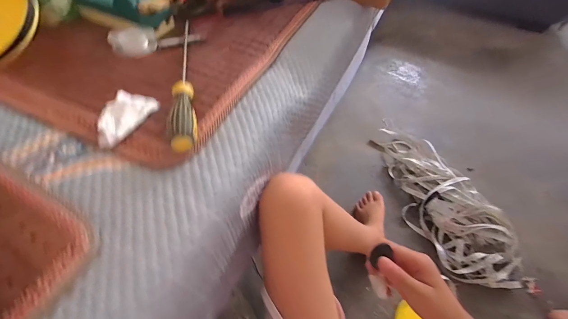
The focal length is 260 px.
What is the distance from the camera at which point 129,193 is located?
0.27m

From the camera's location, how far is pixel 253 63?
0.41 meters

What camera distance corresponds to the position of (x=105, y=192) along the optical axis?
0.884 ft

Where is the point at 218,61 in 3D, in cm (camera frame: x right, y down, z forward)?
(-10.5, -15.7, 41.5)

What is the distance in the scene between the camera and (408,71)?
1093 mm

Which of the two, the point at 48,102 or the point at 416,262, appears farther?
the point at 48,102

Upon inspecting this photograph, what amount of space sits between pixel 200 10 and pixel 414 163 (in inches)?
25.94

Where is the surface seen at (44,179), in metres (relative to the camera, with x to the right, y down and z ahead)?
(-0.255, 0.021, 0.276)

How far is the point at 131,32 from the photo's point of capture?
1.370 ft

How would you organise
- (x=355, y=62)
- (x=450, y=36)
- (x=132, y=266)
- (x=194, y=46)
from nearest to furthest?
1. (x=132, y=266)
2. (x=194, y=46)
3. (x=355, y=62)
4. (x=450, y=36)

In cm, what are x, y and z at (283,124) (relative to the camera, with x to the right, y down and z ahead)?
(0.0, -5.0, 37.2)

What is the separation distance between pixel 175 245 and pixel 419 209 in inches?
24.69

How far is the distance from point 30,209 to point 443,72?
4.206 feet

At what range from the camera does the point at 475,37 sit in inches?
43.81

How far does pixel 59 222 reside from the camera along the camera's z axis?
244 millimetres

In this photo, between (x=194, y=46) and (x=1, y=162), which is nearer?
(x=1, y=162)

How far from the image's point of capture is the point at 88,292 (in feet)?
0.70

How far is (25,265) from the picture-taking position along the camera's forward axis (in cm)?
21.7

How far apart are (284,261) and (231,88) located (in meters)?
0.26

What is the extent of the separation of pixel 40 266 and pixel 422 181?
2.499 feet

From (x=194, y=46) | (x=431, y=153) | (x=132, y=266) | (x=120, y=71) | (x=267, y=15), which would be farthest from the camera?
(x=431, y=153)

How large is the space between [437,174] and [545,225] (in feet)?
0.99

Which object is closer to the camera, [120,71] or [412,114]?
[120,71]
